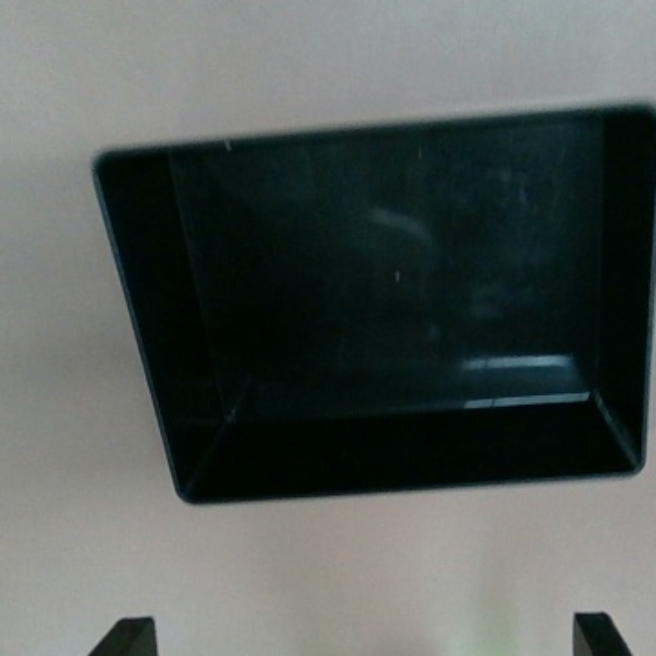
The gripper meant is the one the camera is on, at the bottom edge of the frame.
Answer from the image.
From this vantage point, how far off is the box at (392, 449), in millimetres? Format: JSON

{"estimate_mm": 526}

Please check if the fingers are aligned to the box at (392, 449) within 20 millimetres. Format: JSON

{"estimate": false}

